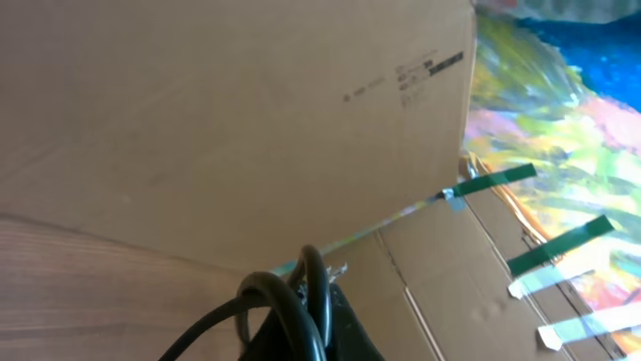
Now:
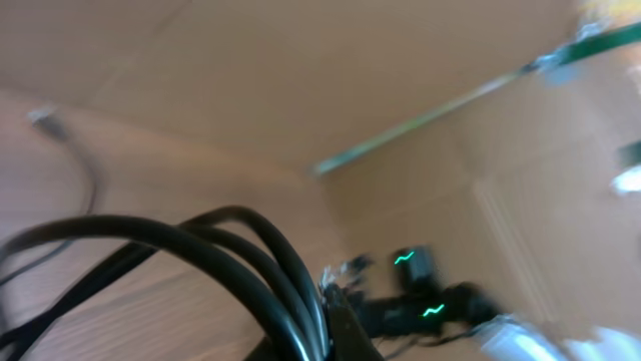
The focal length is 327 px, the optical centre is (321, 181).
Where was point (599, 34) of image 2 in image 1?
[479, 177]
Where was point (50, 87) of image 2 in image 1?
[58, 219]
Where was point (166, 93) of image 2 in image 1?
[150, 221]
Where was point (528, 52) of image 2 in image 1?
[432, 187]
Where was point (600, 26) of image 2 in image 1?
[479, 171]
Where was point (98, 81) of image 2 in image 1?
[98, 214]
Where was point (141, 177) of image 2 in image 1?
[117, 293]
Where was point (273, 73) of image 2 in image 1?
[239, 206]
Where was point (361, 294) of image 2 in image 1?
out of view
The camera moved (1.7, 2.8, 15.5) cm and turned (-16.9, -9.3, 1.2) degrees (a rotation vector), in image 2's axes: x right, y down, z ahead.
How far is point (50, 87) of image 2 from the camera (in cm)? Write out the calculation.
In image 1: (58, 219)
Lens distortion: small
Without the rotation = (58, 219) rotated by (16.9, 9.3, -1.2) degrees = (134, 127)
Parallax in x = 134 - 50 = 84 px
Pixels from centre = 134 - 321 = -187 px
Depth = (focal length * move right - pixels from centre * move ahead) / parallax = (327 * 1.7 - (-187) * 15.5) / 84 = (555.9 - (-2898.5)) / 84 = 3454.4 / 84 = 41.1 cm
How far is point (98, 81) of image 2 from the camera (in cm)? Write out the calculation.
In image 1: (98, 214)
Lens distortion: small
Without the rotation = (98, 214) rotated by (16.9, 9.3, -1.2) degrees = (166, 122)
Parallax in x = 166 - 98 = 68 px
Pixels from centre = 166 - 321 = -155 px
Depth = (focal length * move right - pixels from centre * move ahead) / parallax = (327 * 1.7 - (-155) * 15.5) / 68 = (555.9 - (-2402.5)) / 68 = 2958.4 / 68 = 43.5 cm
